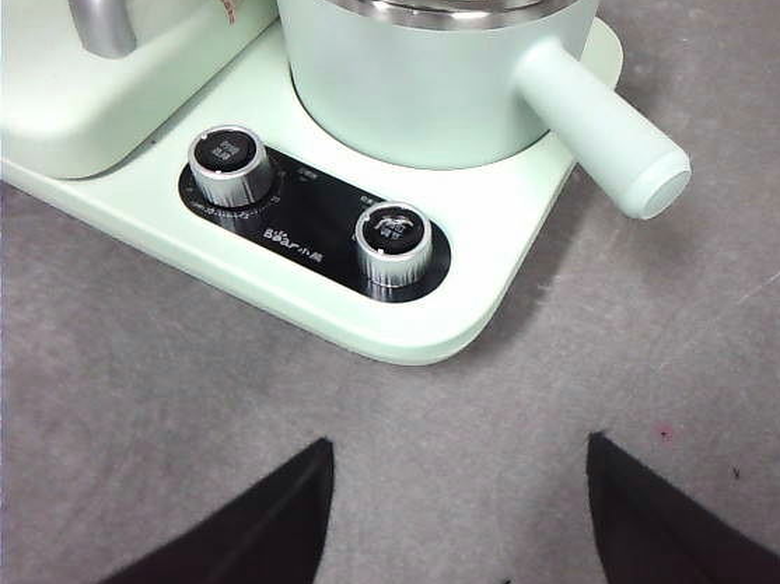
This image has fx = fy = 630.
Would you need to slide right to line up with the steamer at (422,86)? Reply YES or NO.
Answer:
NO.
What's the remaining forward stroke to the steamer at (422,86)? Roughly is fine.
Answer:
18 centimeters.
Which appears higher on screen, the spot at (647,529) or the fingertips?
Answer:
The fingertips.
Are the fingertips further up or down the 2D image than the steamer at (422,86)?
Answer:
Down.
